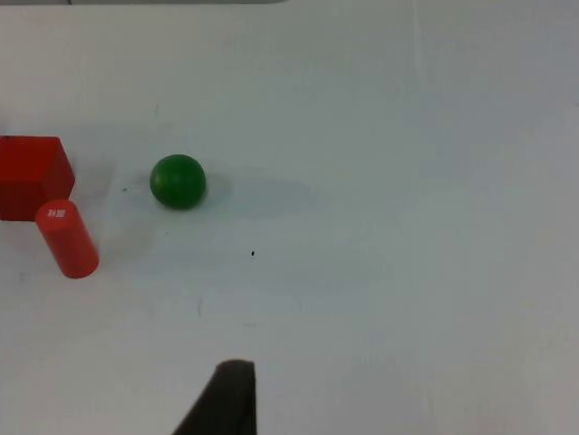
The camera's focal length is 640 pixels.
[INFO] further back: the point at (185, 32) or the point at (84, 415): The point at (185, 32).
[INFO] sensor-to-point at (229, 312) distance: 45.9 centimeters.
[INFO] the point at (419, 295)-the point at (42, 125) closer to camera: The point at (419, 295).
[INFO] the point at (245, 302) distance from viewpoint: 46.5 centimeters.
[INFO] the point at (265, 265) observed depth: 48.6 centimeters.
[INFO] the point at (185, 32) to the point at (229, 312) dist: 36.3 centimeters.
